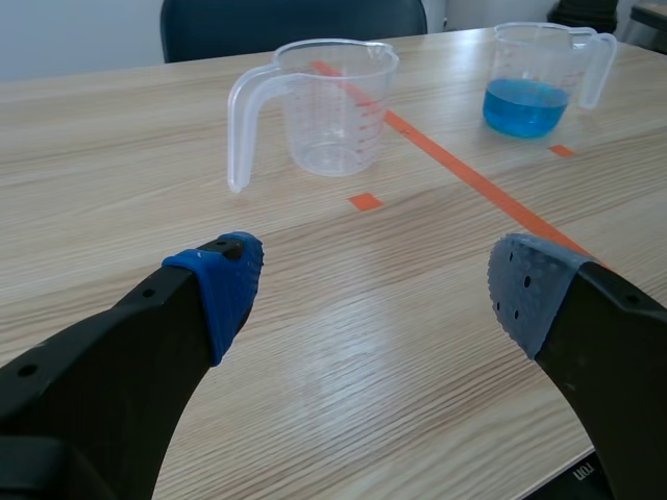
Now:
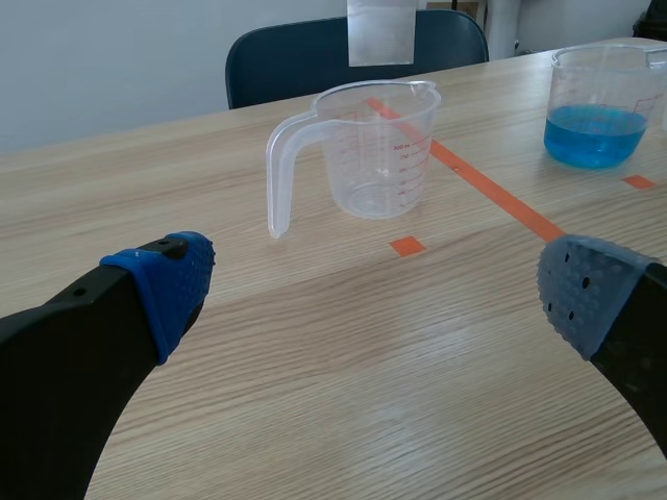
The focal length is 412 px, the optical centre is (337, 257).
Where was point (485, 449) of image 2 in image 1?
[447, 371]
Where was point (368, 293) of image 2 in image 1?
[332, 244]
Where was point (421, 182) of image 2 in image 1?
[377, 142]
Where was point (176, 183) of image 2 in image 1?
[118, 137]
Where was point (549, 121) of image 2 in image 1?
[489, 92]
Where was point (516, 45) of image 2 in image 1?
[445, 22]
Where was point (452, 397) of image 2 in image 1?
[417, 331]
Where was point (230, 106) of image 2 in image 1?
[166, 60]
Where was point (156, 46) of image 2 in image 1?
out of view
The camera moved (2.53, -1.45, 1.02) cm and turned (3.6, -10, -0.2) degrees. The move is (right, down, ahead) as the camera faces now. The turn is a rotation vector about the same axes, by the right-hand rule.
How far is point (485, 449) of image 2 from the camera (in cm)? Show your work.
In image 1: (447, 371)
Lens distortion: small
Without the rotation = (447, 371) rotated by (-3.6, 10, 0.2) degrees = (531, 409)
Parallax in x = 531 - 485 = 46 px
Pixels from centre = 531 - 337 = 194 px
Depth = (focal length * move right - pixels from centre * move ahead) / parallax = (412 * 2.53 - 194 * 1.02) / 46 = (1042.36 - 197.88) / 46 = 844.48 / 46 = 18.4 cm
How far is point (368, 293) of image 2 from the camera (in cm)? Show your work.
In image 1: (332, 244)
Lens distortion: small
Without the rotation = (332, 244) rotated by (-3.6, 10, 0.2) degrees = (405, 270)
Parallax in x = 405 - 368 = 37 px
Pixels from centre = 405 - 337 = 68 px
Depth = (focal length * move right - pixels from centre * move ahead) / parallax = (412 * 2.53 - 68 * 1.02) / 37 = (1042.36 - 69.36) / 37 = 973 / 37 = 26.3 cm
